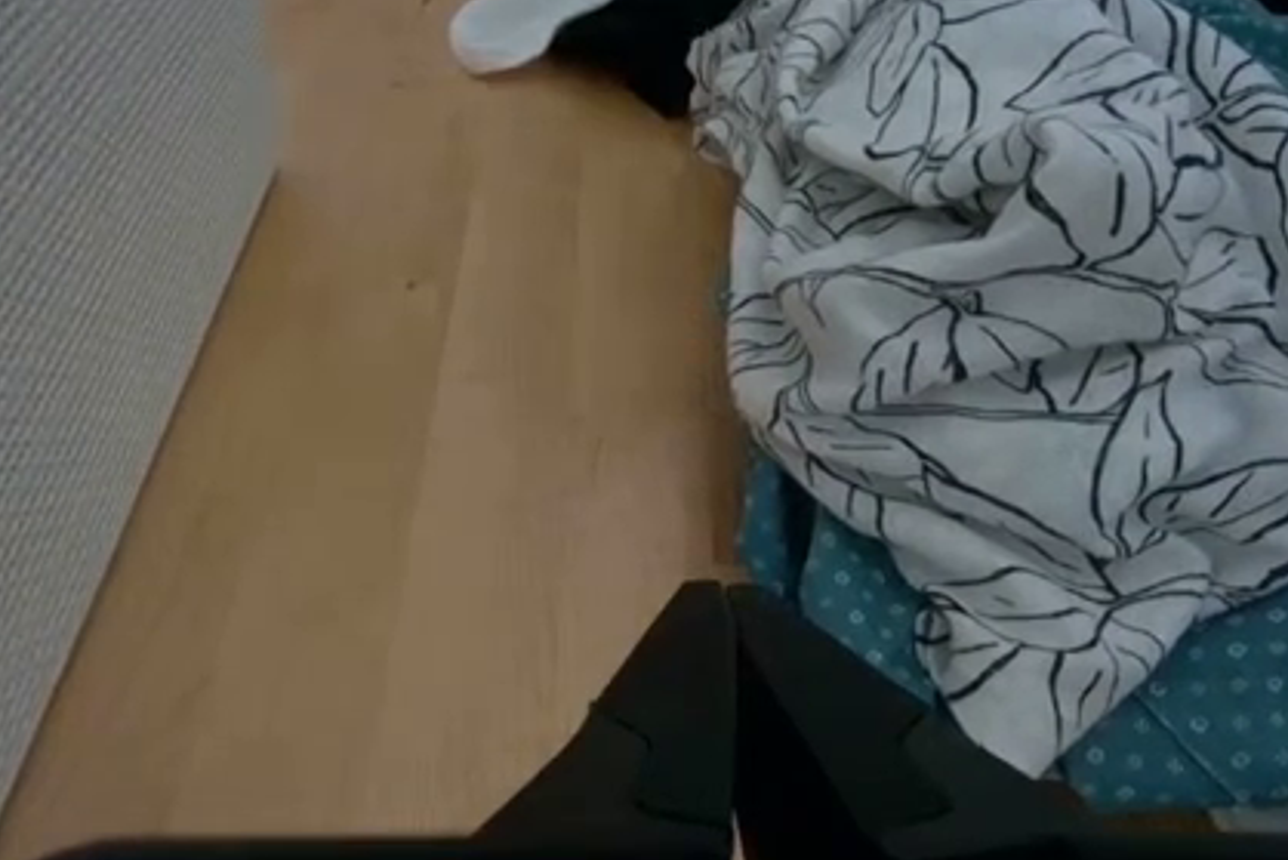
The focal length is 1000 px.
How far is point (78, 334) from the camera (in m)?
0.227
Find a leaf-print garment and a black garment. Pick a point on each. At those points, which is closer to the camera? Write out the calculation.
Leaf-print garment: at (1076, 374), depth ≈ 22.4 cm
Black garment: at (623, 38), depth ≈ 44.7 cm
Depths: 22.4 < 44.7
Closer: leaf-print garment
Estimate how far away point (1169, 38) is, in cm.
24.2
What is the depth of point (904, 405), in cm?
23.8
